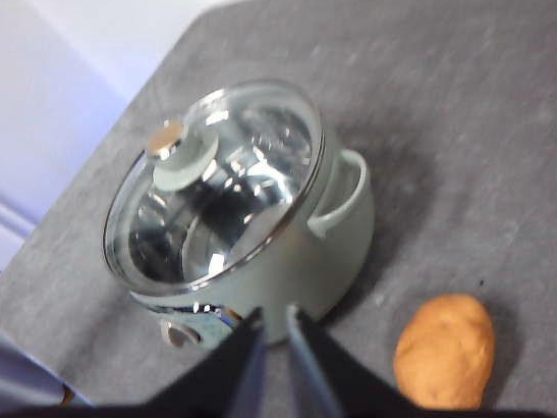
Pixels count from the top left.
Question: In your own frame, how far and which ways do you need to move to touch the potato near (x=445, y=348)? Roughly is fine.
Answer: The potato near (x=445, y=348) is 11 cm right, 12 cm down and 15 cm forward.

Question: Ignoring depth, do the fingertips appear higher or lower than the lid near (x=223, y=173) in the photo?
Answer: The fingertips are lower in the photo.

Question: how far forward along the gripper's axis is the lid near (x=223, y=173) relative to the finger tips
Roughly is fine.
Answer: The lid near (x=223, y=173): 37 cm.

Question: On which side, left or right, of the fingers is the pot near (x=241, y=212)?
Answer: Going by the photo, left.

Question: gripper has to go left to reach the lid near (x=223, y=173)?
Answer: yes

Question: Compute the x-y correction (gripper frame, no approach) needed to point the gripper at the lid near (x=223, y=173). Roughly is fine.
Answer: The in-plane displacement from the gripper axis to the lid near (x=223, y=173) amounts to 6 cm left and 5 cm down.

